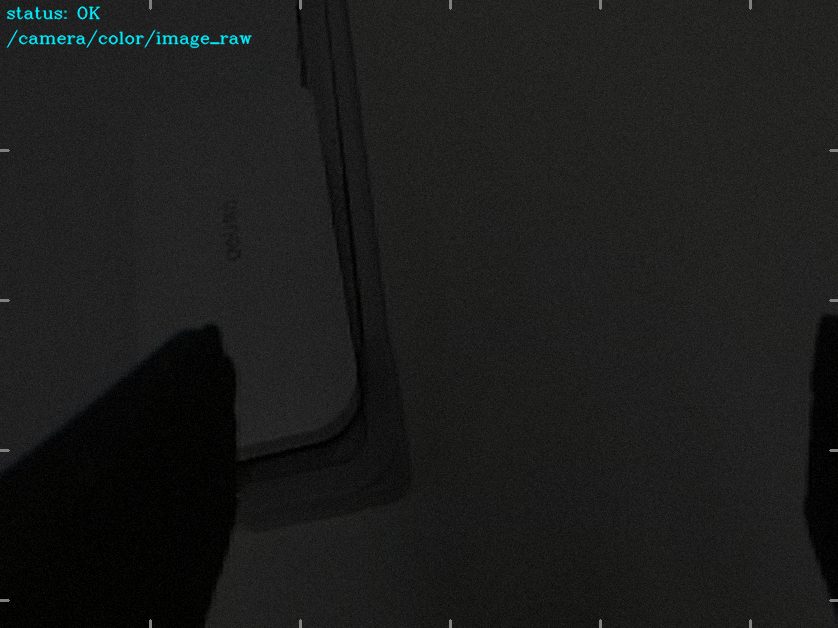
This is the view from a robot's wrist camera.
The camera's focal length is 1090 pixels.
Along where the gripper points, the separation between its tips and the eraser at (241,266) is 21.5 cm.
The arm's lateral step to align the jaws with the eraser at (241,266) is 8.7 cm to the left.
